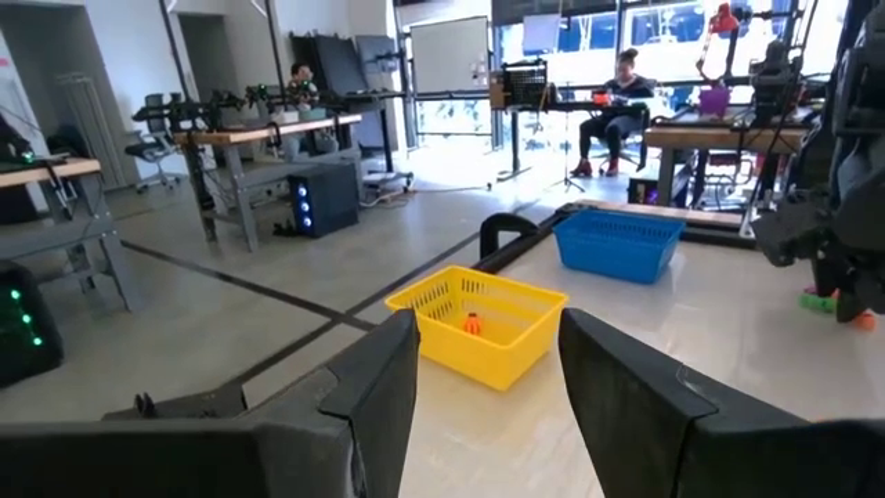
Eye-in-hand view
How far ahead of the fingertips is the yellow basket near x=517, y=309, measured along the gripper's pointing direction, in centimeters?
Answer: 33.9
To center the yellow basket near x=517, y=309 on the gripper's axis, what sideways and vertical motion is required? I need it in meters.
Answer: 0.065 right, then 0.167 down
